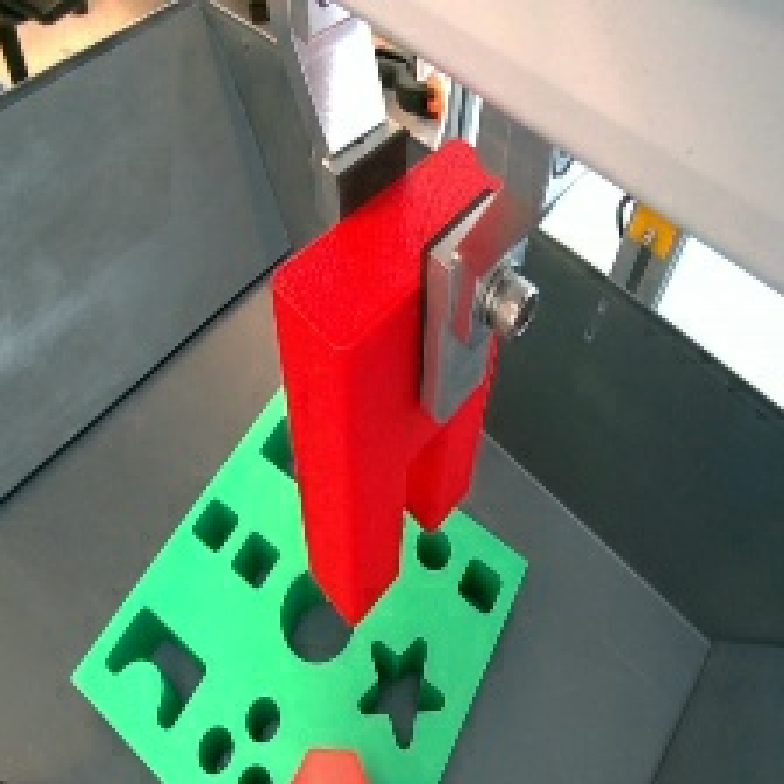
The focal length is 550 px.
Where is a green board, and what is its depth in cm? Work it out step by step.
Position in the image: (225, 659)
Opposite edges: (158, 559), (445, 759)
Span in the image = sqrt((445 - 158)^2 + (759 - 559)^2) = 350 px
True span: about 22.7 cm
Depth = focal length * true span / span in the image = 550 * 22.7 / 350 = 35.7 cm
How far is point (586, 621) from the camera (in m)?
0.436
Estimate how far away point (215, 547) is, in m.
0.441
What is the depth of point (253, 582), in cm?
43.5
